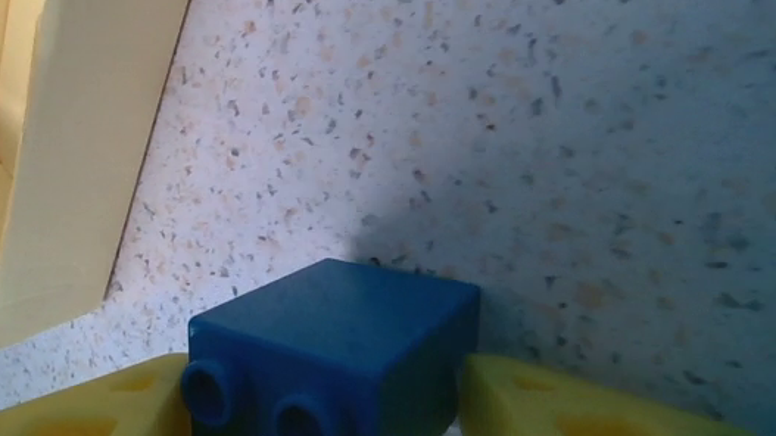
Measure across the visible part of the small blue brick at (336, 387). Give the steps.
Real size ≈ 4.2 cm
Edge pixels: (181, 387), (455, 387)
Size in pixels = 455 - 181 = 274 px
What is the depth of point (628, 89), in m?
0.080
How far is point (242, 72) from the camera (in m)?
0.136
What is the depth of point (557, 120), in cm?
8.7
